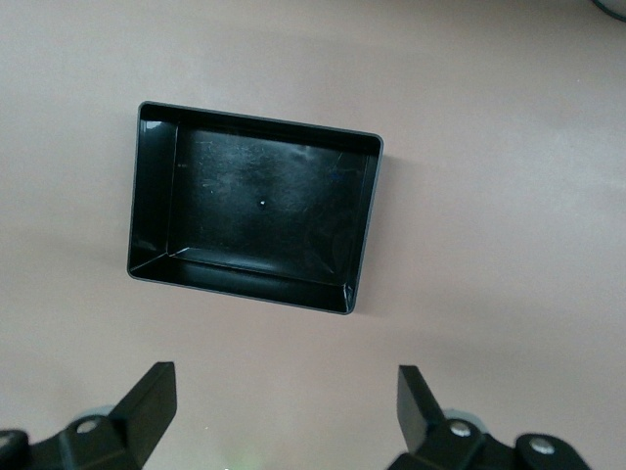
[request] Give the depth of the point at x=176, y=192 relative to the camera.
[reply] Roughly 0.608 m
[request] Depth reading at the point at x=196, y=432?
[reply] Roughly 0.673 m
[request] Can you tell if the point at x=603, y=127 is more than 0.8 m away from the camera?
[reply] No
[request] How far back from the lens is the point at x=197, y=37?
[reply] Roughly 0.570 m
